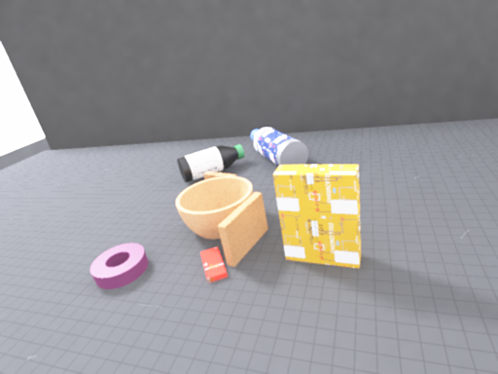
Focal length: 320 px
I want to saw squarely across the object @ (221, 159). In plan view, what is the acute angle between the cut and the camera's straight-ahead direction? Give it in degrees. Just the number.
25
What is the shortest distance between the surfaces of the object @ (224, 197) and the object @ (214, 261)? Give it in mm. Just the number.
22
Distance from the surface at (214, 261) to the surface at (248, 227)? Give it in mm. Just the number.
61
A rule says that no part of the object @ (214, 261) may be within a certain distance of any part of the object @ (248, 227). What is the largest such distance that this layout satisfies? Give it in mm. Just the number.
4
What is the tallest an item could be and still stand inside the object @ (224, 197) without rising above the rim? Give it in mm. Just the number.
49
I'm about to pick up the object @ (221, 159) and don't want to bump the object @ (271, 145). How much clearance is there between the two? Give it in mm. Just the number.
32
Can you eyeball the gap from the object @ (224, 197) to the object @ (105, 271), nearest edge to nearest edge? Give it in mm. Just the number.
65
